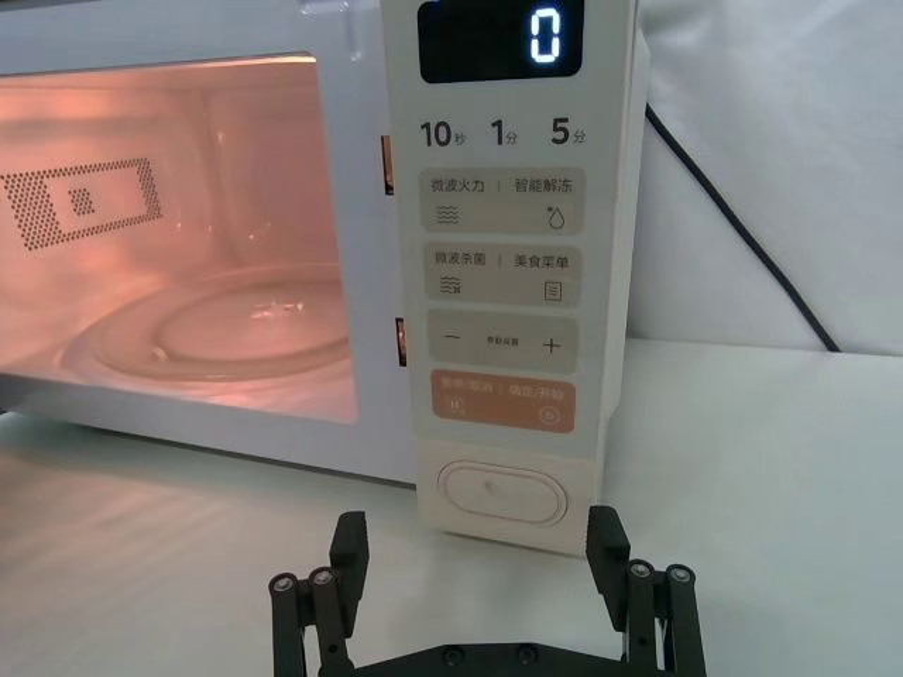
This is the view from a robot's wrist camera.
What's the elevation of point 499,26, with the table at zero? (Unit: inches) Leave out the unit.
9.0

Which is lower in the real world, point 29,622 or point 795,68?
point 29,622

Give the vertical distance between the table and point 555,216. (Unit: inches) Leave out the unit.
6.6

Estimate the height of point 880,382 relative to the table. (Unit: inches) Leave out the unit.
0.0

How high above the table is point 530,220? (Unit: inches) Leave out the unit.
6.6

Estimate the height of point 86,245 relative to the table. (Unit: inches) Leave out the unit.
4.4

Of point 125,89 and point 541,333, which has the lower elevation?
point 541,333

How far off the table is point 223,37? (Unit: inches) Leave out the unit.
9.1

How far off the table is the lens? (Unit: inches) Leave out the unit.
8.2

